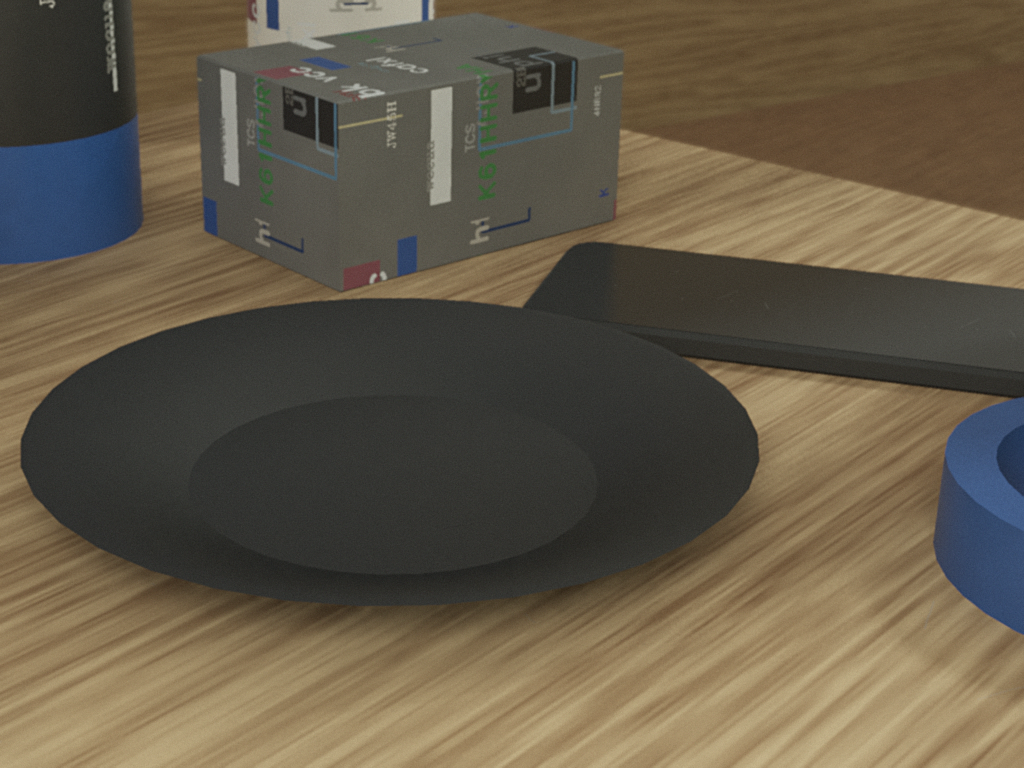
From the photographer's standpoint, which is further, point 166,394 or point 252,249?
point 252,249

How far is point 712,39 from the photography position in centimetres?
437.9

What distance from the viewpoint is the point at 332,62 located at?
0.610m

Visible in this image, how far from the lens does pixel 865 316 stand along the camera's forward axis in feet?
1.824

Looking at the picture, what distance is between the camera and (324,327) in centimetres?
51.8

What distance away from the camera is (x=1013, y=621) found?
400 millimetres

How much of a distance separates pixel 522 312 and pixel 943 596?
6.35 inches

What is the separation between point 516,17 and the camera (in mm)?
3997

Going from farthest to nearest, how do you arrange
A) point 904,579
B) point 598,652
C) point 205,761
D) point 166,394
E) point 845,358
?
point 845,358 > point 166,394 > point 904,579 > point 598,652 > point 205,761

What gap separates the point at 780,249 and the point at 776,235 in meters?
0.016

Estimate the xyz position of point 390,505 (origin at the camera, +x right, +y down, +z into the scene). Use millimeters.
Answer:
(-29, 29, 439)

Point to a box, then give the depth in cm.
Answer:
(407,145), 58.6 cm

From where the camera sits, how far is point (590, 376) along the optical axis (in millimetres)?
496

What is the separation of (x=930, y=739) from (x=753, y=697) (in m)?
0.036

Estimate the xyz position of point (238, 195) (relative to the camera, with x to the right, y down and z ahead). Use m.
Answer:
(-0.093, -0.064, 0.617)

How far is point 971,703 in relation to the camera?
0.372 meters

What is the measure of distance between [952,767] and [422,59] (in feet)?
1.129

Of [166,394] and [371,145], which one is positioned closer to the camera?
[166,394]
